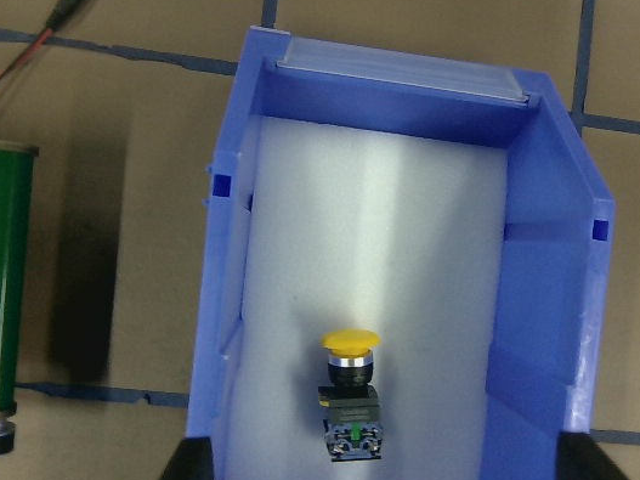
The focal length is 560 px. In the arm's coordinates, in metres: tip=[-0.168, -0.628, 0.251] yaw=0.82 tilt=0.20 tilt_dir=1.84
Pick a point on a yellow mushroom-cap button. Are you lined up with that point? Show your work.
Yellow mushroom-cap button: at (344, 342)
Where the gripper would land: (328, 355)
Offset right in the image: about 0.012 m
Offset up in the image: about 0.008 m
Image right, in the arm's axes = (cos(yaw), sin(yaw)) = (cos(0.82), sin(0.82)) = (0.682, 0.731)
Image up, in the arm's axes = (-sin(yaw), cos(yaw)) = (-0.731, 0.682)
Move = offset right * image right + offset up * image up = 0.012 * (0.682, 0.731) + 0.008 * (-0.731, 0.682) = (0.002, 0.014) m
Goal = tip + move = (-0.168, -0.628) + (0.002, 0.014) = (-0.166, -0.614) m
Length of the move = sqrt(0.002^2 + 0.014^2) = 0.014 m
Lined up (within 0.02 m)? 0.014 < 0.02, so yes
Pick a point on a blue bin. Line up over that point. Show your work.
Blue bin: at (298, 79)
Where the gripper would land: (328, 355)
Offset right in the image: about -0.015 m
Offset up in the image: about 0.169 m
Image right, in the arm's axes = (cos(yaw), sin(yaw)) = (cos(0.82), sin(0.82)) = (0.682, 0.731)
Image up, in the arm's axes = (-sin(yaw), cos(yaw)) = (-0.731, 0.682)
Move = offset right * image right + offset up * image up = -0.015 * (0.682, 0.731) + 0.169 * (-0.731, 0.682) = (-0.134, 0.104) m
Goal = tip + move = (-0.168, -0.628) + (-0.134, 0.104) = (-0.302, -0.524) m
Length of the move = sqrt((-0.134)^2 + 0.104^2) = 0.170 m
Lined up before moving (within 0.02 m)? 0.170 >= 0.02, so no
